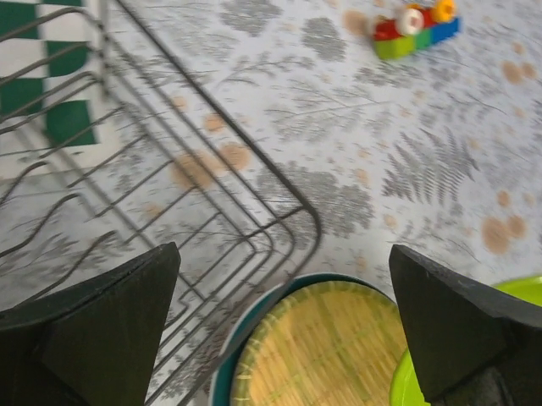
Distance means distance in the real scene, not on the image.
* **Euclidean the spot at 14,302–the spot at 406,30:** 17.8 in
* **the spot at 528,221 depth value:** 18.0 in
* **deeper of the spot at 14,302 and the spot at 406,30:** the spot at 406,30
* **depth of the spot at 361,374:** 12.2 in
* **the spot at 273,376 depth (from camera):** 11.2 in
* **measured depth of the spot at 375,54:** 17.6 in
